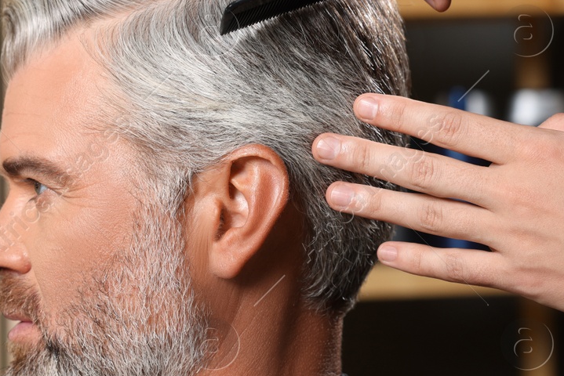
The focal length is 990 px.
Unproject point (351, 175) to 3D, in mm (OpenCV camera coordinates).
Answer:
(79, -14, 1113)

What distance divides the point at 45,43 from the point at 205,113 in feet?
0.72

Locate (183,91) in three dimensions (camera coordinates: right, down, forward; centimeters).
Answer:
(-11, -10, 107)

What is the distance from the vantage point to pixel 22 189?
114 cm

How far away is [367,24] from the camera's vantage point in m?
1.17

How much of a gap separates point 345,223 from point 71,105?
1.09 ft

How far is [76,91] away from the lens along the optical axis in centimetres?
110

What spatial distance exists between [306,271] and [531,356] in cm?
136

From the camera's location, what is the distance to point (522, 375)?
2379 mm

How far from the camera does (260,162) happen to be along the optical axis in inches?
42.2

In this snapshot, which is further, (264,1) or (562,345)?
(562,345)

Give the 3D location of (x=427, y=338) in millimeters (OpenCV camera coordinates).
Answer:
(355, 368, 2398)

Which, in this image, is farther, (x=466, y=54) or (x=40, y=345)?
(x=466, y=54)

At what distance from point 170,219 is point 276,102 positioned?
0.17 metres

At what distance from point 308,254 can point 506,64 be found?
1338 mm

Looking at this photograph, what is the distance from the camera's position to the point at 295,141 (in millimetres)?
1088

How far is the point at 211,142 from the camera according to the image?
3.51ft

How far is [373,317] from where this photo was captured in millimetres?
2377

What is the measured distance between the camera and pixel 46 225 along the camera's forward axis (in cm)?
110

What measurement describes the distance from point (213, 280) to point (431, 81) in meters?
1.37
